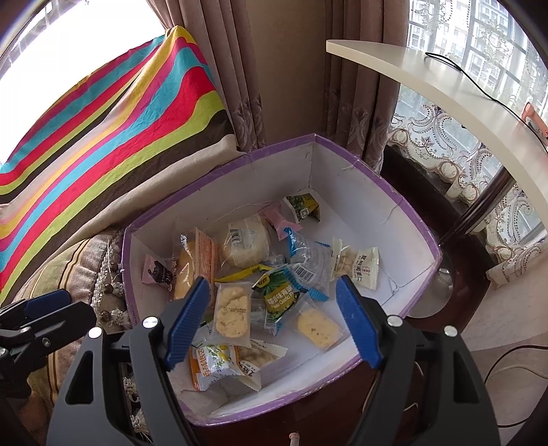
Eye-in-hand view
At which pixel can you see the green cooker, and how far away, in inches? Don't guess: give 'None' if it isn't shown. None
